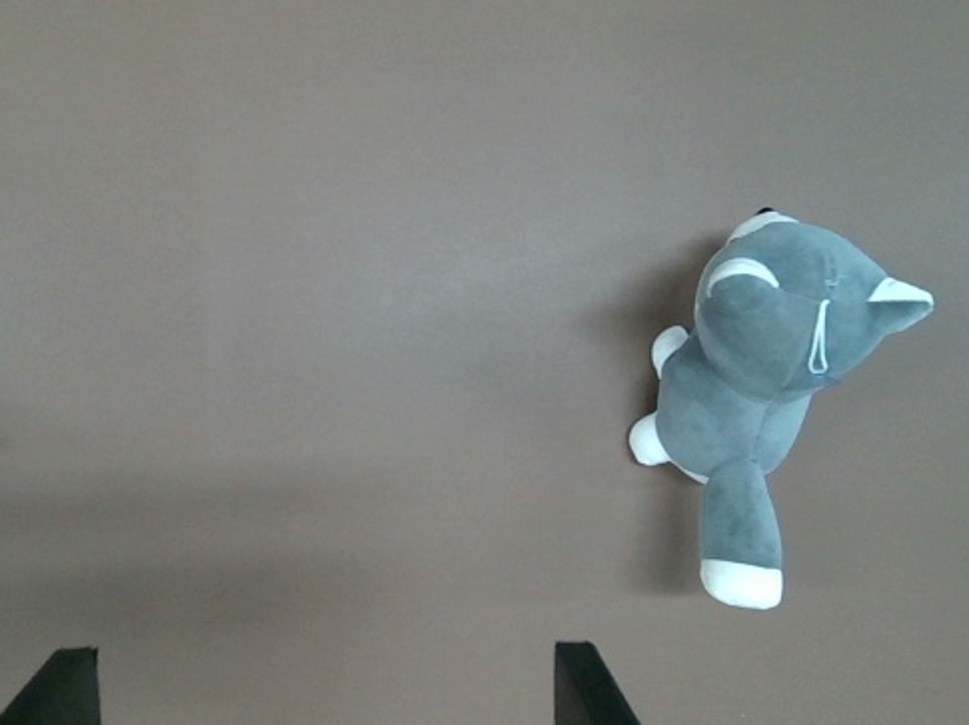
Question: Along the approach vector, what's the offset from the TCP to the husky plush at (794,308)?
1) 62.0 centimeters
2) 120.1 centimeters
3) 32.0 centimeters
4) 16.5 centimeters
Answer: 3)

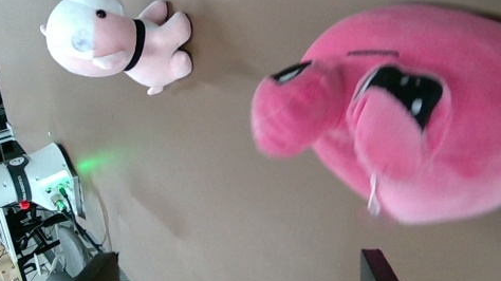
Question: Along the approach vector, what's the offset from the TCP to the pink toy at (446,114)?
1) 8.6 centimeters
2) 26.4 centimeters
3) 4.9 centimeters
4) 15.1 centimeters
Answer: 3)

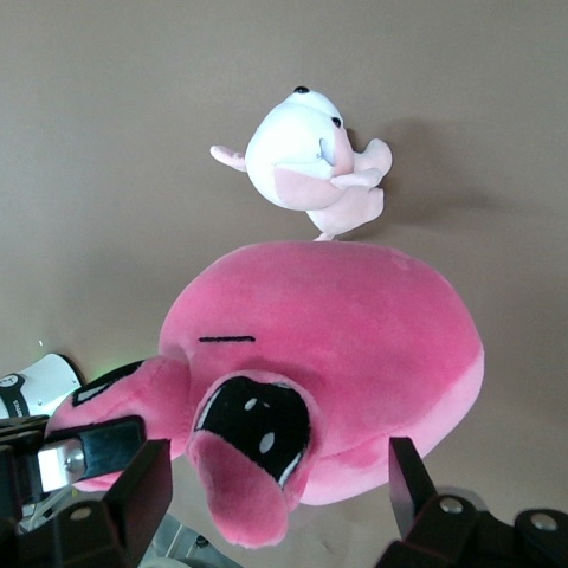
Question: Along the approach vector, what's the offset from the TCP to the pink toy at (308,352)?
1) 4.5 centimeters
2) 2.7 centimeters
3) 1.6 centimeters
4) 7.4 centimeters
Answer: 2)

